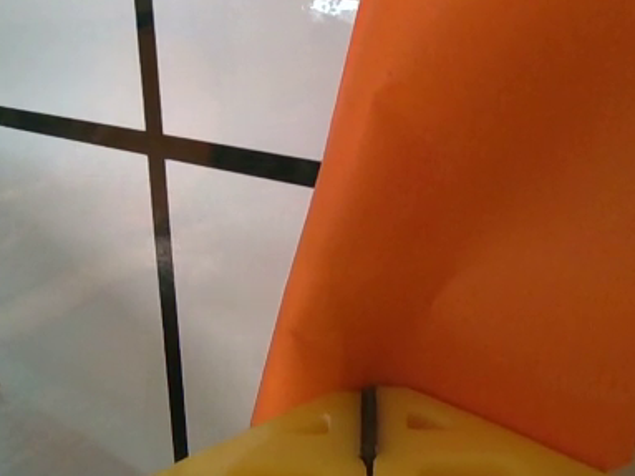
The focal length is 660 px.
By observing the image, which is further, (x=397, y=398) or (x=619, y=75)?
(x=397, y=398)

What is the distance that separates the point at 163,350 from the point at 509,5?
0.09 meters

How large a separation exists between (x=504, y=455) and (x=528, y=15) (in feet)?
0.15

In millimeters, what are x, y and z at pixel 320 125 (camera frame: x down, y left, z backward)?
(-15, -1, -87)

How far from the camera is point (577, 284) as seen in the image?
71mm

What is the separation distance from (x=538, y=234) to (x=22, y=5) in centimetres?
9.6

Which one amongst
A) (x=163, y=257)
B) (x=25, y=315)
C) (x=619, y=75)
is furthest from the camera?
(x=25, y=315)

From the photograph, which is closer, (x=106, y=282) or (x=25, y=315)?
(x=106, y=282)

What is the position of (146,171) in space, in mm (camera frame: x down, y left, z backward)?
(-11, 28, -109)

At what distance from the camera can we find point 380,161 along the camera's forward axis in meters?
0.08

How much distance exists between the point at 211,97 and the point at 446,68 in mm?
40

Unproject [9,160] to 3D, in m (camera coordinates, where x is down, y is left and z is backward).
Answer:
(-0.016, 0.061, -0.131)

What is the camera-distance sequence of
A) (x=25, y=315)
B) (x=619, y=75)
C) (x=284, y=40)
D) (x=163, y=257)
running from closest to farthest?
(x=619, y=75)
(x=284, y=40)
(x=163, y=257)
(x=25, y=315)

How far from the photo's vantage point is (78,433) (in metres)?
0.15

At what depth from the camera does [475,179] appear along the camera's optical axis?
0.239 feet

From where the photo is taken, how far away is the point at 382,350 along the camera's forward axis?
88 millimetres

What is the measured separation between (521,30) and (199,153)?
0.177ft

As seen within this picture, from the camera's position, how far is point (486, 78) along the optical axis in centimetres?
6.8

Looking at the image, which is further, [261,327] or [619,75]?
[261,327]

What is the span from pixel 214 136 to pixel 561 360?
5.7 centimetres

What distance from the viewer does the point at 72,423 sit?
14.8 cm

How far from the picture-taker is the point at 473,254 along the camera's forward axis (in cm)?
7.6

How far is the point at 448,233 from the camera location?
0.253ft
